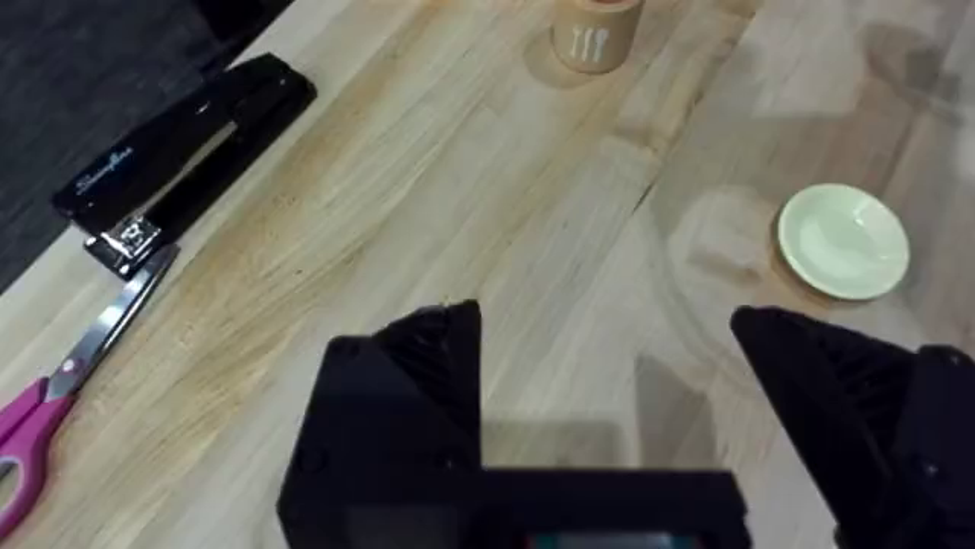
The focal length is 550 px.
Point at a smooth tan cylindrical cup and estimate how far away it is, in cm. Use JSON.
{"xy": [591, 35], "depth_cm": 38.3}
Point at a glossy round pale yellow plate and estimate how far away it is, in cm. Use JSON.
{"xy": [843, 241], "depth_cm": 35.9}
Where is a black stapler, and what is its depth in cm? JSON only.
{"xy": [182, 160], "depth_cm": 34.7}
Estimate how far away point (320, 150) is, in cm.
39.4
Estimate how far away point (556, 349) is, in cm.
34.0
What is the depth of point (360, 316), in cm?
35.0
